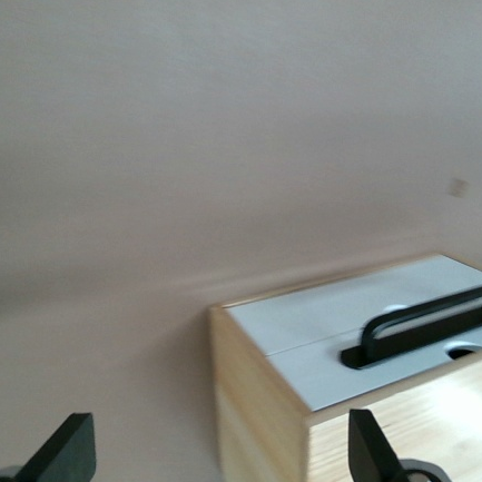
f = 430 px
Input: Determine how far the end effector tips are from the handle at pixel (433,323). (Unit: cm)
Output: 30.8 cm
